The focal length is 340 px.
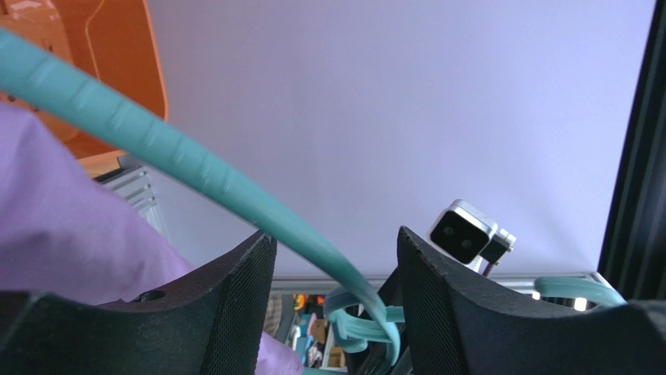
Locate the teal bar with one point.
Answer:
[156,140]

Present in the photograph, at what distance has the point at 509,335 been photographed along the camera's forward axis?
0.174 ft

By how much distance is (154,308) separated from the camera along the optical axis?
65mm

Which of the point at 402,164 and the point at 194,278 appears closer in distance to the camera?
the point at 194,278

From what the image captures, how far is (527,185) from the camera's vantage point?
62.0cm

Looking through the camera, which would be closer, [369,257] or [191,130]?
[191,130]

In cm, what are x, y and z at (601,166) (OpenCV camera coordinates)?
(46.9, -4.3, 59.4)

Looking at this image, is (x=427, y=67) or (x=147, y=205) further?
(x=147, y=205)

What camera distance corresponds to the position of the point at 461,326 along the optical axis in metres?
0.072

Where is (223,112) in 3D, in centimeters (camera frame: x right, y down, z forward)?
(-21.4, -14.8, 63.2)

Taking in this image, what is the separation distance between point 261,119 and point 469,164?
1.288 feet

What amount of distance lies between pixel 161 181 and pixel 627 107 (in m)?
0.888

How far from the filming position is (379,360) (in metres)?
0.212

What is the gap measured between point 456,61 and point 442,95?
5.7 centimetres

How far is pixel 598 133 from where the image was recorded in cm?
57.4

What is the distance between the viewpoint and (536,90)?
56.0 cm

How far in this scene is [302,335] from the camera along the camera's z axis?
13.083 feet

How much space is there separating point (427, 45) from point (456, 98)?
0.332 feet
